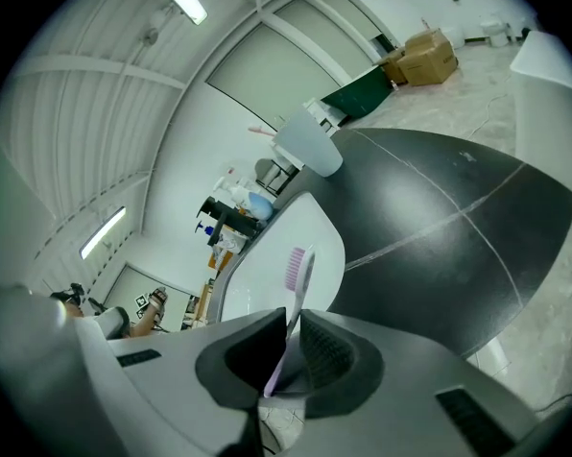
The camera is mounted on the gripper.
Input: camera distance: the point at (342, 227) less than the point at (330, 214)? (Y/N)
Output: Y
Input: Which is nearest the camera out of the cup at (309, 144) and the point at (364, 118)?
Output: The cup at (309, 144)
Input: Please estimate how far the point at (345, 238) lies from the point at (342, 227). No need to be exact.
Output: About 2 cm
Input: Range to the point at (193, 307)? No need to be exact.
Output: About 312 cm
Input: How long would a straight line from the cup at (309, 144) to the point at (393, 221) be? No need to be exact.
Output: About 18 cm
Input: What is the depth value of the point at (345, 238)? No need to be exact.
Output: About 16 cm
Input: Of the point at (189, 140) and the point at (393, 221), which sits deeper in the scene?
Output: The point at (189, 140)
